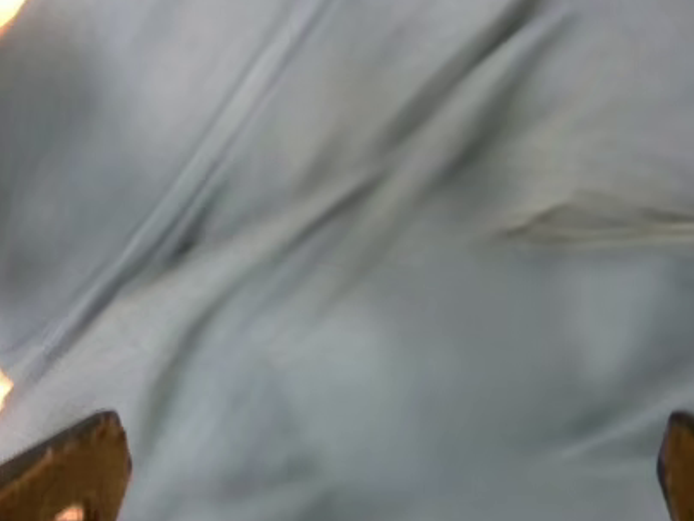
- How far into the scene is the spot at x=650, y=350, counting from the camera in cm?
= 21.1
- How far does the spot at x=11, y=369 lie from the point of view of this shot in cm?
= 18.2
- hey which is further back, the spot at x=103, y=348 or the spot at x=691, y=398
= spot at x=691, y=398
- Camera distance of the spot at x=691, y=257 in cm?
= 20.5
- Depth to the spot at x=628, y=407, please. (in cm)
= 21.6
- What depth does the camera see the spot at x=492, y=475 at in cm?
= 21.5
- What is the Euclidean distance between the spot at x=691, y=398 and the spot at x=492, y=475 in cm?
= 9.0
